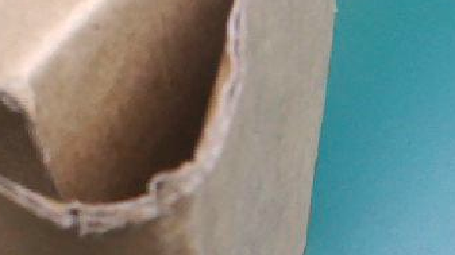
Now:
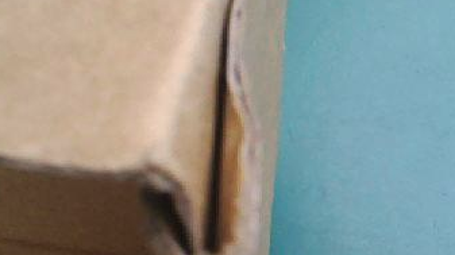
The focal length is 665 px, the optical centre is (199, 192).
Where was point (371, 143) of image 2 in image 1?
out of view
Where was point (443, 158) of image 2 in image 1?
out of view
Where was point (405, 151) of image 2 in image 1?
out of view
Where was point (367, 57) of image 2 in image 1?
out of view
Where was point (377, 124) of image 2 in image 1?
out of view
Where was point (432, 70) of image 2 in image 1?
out of view
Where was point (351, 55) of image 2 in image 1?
out of view
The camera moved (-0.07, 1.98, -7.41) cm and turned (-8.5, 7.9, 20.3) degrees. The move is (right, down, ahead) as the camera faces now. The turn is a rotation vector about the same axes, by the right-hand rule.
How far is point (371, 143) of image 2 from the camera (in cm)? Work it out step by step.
Same point in image 1: out of view, so can't triangulate
Estimated depth ≈ 33.4 cm
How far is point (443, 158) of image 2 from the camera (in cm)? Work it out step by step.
Same point in image 1: out of view, so can't triangulate
Estimated depth ≈ 32.8 cm
